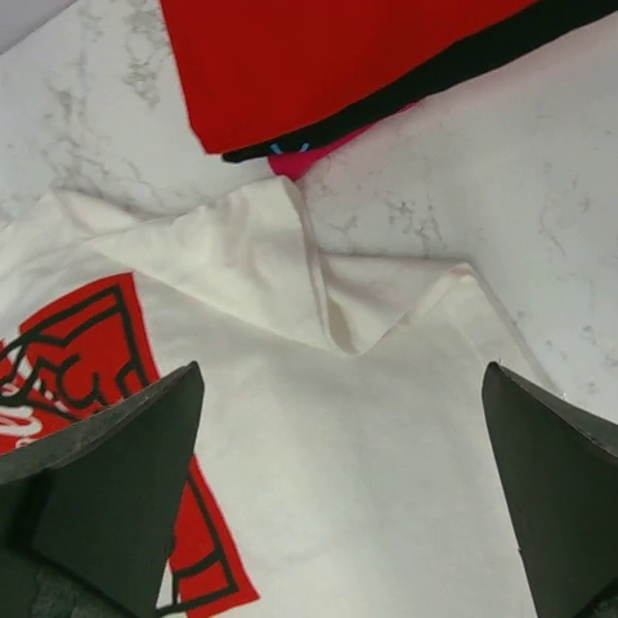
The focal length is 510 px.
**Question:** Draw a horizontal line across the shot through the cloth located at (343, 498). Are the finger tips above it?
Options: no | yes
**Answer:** yes

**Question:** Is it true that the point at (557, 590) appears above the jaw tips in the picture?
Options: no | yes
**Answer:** no

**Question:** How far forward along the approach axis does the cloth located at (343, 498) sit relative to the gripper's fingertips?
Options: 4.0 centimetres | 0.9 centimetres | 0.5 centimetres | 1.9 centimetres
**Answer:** 4.0 centimetres

